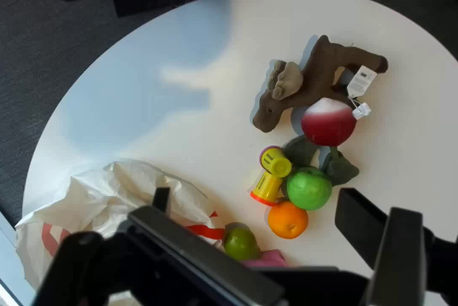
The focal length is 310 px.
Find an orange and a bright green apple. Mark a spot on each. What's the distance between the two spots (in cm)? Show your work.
Orange: at (288, 219), depth ≈ 58.0 cm
Bright green apple: at (309, 189), depth ≈ 54.1 cm
Difference in the image plane ≈ 6.6 cm
Depth difference = 58.0 − 54.1 = 3.9 cm
Distance = √(difference in the image plane² + depth difference²) = √(6.6² + 3.9²) = 7.7 cm
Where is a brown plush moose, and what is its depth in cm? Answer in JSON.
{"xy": [318, 80], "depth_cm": 50.3}
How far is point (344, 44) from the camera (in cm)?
54.1
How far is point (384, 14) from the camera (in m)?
0.530
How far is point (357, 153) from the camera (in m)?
0.608
